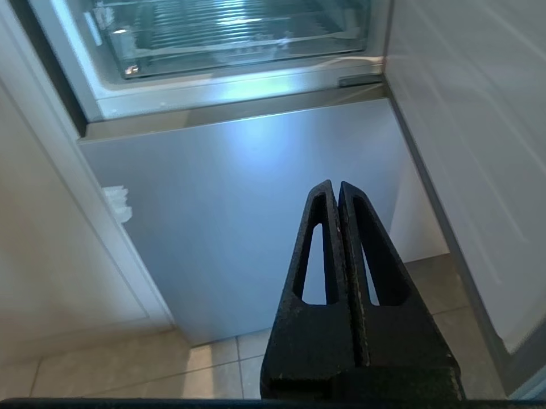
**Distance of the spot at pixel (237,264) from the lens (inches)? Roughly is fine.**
38 inches

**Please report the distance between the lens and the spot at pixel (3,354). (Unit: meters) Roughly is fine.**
1.20 meters

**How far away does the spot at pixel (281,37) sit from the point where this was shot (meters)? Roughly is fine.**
0.73 meters

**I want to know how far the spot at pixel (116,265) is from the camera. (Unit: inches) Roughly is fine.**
40 inches

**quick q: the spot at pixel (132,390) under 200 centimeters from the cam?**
yes

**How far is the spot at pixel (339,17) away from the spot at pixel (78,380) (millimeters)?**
1263 millimeters

